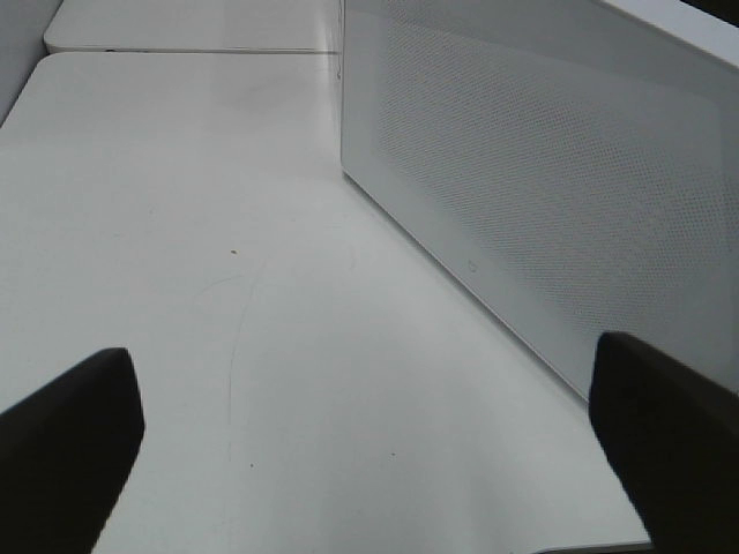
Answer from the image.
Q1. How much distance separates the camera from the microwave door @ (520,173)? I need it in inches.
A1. 13.9in

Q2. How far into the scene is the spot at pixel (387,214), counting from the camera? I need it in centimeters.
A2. 52.5cm

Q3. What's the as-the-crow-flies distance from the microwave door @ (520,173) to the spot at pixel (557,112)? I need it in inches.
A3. 2.0in

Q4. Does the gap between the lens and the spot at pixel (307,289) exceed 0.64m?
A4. No

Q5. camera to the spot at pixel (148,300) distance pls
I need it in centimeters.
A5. 45.0cm

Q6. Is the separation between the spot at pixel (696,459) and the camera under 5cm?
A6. No

